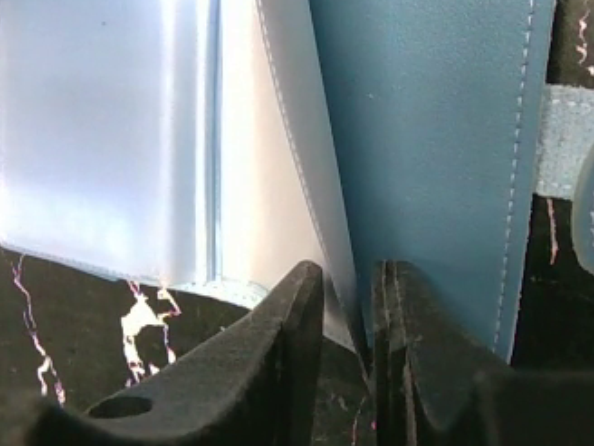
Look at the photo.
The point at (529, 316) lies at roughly 14.3 centimeters from the camera.
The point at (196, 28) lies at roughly 15.3 centimeters from the camera.
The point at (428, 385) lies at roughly 8.1 centimeters from the camera.
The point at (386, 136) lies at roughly 14.2 centimeters from the camera.
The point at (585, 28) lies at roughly 12.4 centimeters from the camera.
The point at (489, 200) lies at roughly 13.5 centimeters from the camera.
